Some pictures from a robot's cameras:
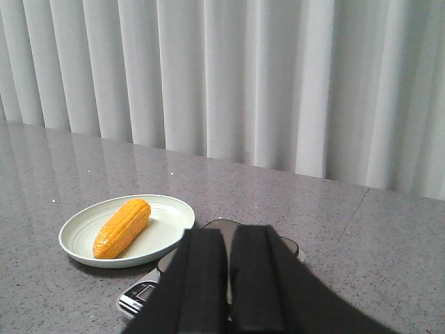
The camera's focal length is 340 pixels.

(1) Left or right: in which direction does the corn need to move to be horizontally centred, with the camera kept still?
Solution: Right
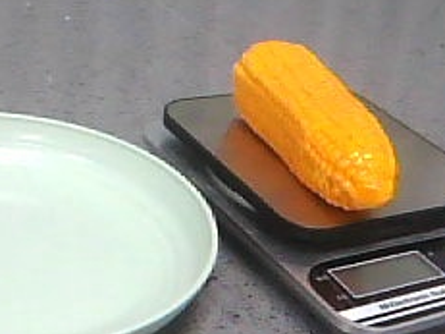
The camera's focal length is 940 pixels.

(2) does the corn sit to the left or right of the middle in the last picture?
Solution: Right
